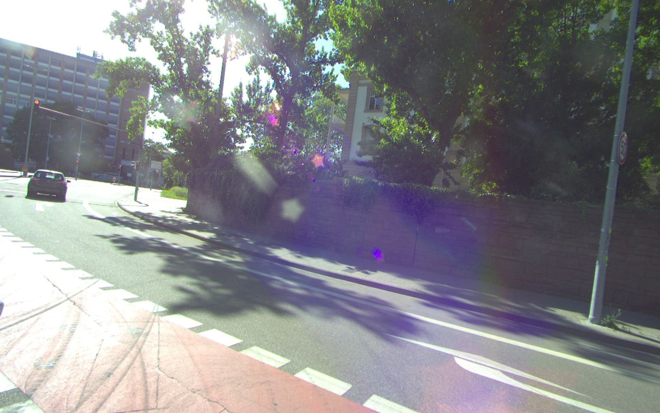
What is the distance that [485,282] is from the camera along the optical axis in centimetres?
975

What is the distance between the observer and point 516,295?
8.59 metres

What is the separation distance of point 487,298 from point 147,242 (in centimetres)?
920

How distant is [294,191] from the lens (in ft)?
44.6

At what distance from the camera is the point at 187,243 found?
11147 mm

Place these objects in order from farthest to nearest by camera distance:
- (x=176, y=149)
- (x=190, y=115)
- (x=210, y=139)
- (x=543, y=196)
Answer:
(x=176, y=149) → (x=190, y=115) → (x=210, y=139) → (x=543, y=196)

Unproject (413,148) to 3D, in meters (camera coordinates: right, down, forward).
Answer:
(3.02, -2.02, 12.75)

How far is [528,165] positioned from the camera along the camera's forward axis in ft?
38.4

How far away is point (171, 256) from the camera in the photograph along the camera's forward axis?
335 inches

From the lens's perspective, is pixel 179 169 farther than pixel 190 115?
Yes

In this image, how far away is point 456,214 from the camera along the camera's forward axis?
10300 mm

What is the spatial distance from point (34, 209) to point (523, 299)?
17.6 meters

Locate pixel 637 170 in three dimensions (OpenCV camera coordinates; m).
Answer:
(8.32, -0.93, 9.46)

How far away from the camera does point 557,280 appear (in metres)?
9.05

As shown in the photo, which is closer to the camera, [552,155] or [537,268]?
[537,268]

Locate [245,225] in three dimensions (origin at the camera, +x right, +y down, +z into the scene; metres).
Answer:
(-3.70, 0.81, 15.41)

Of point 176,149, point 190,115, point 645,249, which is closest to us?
point 645,249

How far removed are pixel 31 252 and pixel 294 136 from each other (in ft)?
69.1

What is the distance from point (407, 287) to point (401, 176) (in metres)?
6.31

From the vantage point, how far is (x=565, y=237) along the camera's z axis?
29.4 ft

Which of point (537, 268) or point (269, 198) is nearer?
point (537, 268)

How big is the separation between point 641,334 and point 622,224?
310cm

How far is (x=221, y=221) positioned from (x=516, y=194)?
12.8 meters
